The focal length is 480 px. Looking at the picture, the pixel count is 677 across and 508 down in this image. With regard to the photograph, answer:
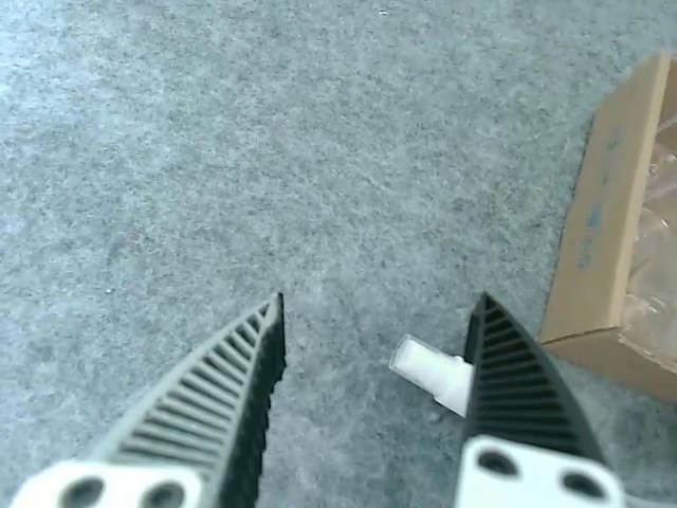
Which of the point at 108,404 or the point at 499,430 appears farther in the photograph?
the point at 108,404

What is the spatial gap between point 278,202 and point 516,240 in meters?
0.120

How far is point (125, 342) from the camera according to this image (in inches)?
7.95

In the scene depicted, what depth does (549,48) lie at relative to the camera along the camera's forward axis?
0.282m

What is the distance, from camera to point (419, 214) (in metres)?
0.235

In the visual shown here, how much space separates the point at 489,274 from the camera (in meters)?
0.228

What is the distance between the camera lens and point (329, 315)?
0.214 m

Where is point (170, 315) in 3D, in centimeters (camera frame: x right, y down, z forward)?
(-7.2, 2.5, 20.7)

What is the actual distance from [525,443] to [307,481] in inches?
5.05

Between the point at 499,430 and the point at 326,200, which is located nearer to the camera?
the point at 499,430

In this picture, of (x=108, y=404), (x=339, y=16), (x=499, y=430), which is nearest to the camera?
(x=499, y=430)

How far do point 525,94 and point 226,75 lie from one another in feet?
0.538

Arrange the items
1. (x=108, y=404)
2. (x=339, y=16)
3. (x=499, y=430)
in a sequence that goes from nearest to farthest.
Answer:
(x=499, y=430) < (x=108, y=404) < (x=339, y=16)

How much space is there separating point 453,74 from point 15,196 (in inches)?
8.99

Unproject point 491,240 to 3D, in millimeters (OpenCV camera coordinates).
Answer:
(76, -9, 235)

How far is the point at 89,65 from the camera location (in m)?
0.243

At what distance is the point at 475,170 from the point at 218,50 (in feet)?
0.492

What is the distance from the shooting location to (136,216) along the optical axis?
0.222 m

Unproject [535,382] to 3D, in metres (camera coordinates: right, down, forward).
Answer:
(0.040, 0.025, 0.097)

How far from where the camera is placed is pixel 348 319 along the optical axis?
0.214 meters

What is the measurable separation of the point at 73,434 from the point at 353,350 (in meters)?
0.117

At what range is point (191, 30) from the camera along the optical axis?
257 mm

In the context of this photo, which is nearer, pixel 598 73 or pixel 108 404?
pixel 108 404
